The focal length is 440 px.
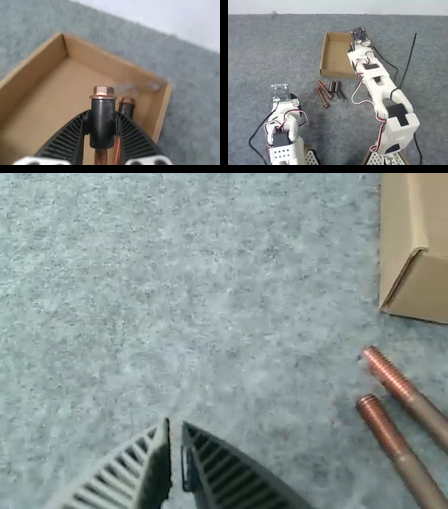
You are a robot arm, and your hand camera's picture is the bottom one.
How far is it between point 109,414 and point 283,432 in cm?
6.7

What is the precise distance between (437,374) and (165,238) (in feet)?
0.42

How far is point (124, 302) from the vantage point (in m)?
0.19

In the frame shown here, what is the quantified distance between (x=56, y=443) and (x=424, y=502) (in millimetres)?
133

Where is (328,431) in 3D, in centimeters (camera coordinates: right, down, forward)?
(3.9, 3.4, 16.3)

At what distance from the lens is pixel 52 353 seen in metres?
0.18

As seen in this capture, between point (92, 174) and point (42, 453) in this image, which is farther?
point (92, 174)

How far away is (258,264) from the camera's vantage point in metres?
0.20

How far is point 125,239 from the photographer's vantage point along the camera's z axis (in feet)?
0.68

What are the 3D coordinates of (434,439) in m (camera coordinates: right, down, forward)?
(0.074, 0.035, 0.157)

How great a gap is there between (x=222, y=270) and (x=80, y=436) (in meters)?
0.09

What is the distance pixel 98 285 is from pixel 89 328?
0.069ft

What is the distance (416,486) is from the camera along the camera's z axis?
5.95 inches

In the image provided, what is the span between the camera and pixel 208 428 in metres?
0.17

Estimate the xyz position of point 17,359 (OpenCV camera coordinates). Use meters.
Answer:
(-0.084, 0.008, 0.181)

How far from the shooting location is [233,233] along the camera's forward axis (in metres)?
0.20

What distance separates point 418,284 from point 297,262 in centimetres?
5.1

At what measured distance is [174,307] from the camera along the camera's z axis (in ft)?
0.62

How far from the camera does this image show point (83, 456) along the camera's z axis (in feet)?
0.53

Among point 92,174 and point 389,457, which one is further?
point 92,174
